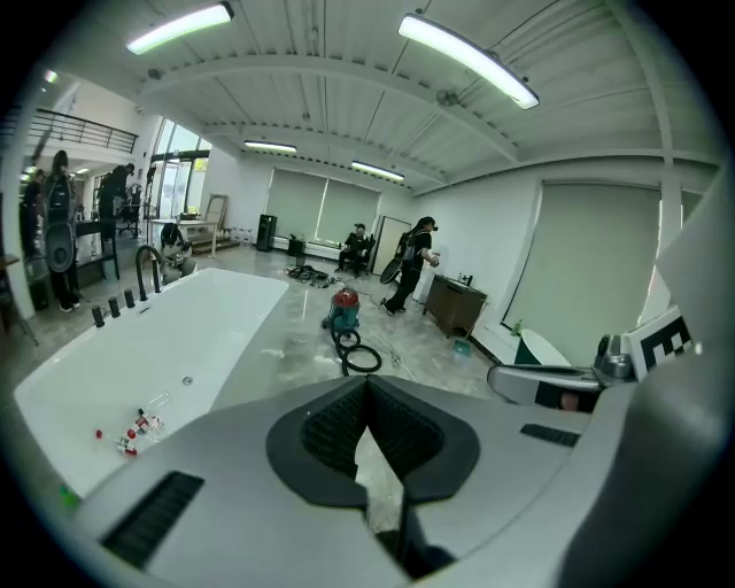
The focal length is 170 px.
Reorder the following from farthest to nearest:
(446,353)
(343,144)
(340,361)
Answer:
1. (343,144)
2. (446,353)
3. (340,361)

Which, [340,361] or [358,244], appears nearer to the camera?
[340,361]

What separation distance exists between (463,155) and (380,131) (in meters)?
1.57

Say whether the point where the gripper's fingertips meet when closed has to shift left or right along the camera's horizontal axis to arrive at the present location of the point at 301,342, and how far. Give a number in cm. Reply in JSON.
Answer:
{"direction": "left", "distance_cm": 63.6}

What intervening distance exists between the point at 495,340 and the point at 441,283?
122.4 centimetres

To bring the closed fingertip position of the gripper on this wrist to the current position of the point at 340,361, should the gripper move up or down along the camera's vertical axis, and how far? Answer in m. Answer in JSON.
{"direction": "down", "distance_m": 0.570}

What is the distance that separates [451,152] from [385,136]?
4.163 feet

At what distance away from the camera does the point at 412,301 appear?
368.4cm

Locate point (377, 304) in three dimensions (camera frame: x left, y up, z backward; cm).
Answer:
(-17.4, -22.8, -300.2)

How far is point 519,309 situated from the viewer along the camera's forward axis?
6.507 feet

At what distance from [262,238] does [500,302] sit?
5841mm

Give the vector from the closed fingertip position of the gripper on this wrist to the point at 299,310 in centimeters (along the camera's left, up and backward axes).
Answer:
(87.7, -18.8, -202.2)

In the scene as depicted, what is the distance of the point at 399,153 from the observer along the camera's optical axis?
122.46 inches

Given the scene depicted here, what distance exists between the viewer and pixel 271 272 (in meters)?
3.17

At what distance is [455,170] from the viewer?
3118mm

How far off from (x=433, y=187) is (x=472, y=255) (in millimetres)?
2425

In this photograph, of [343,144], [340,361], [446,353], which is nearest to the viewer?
[340,361]

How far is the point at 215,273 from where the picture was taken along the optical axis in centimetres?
112.5

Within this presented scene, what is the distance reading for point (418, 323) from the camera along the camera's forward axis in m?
2.68

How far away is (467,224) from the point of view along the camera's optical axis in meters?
2.93

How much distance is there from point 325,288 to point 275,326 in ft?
6.86

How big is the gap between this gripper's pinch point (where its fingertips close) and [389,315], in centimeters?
264.4

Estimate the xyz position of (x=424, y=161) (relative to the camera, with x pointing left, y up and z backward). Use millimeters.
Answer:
(-1245, 2849, -3172)

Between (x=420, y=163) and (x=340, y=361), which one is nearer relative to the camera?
(x=340, y=361)

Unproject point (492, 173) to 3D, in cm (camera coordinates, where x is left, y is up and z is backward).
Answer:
(-227.1, 214.9, -240.0)

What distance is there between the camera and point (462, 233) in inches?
120.28
